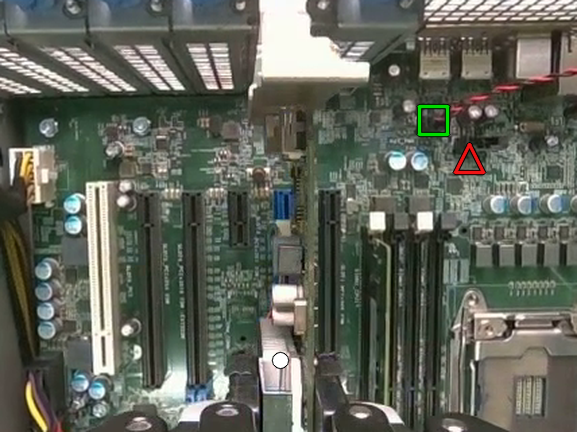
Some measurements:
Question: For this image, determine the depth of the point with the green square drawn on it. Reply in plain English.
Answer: Around 8.9 inches.

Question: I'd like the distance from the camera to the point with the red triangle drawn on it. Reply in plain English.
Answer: About 9.7 inches.

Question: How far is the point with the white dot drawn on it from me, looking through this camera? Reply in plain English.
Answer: The depth is 5.4 inches.

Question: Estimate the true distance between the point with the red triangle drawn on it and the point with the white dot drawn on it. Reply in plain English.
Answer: Looks like 6.0 inches.

